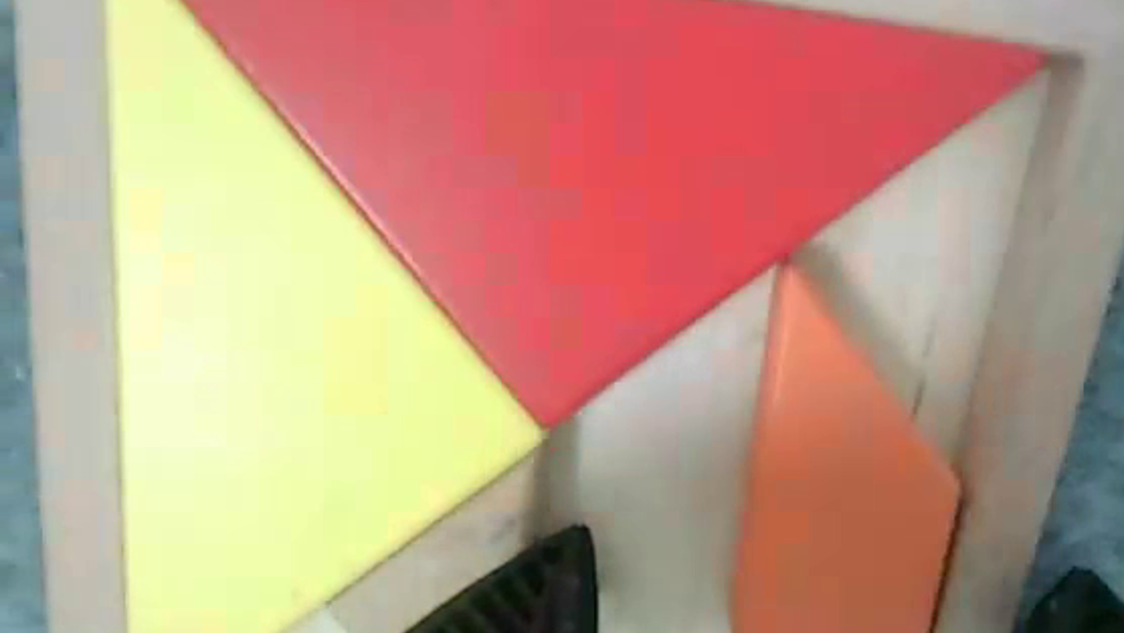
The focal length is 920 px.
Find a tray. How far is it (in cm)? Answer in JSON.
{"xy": [1072, 274], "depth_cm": 11.0}
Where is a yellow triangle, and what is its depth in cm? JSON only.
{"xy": [286, 377], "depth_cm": 11.7}
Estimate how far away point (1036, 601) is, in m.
0.129
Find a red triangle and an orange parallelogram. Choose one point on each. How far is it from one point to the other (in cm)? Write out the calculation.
Red triangle: at (589, 172), depth ≈ 10.9 cm
Orange parallelogram: at (839, 538), depth ≈ 12.0 cm
Gap across the image ≈ 5.5 cm
Depth gap = 12.0 − 10.9 = 1.1 cm
Total distance = √(gap across the image² + depth gap²) = √(5.5² + 1.1²) = 5.6 cm
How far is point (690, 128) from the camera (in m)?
0.107
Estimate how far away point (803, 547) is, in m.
0.121
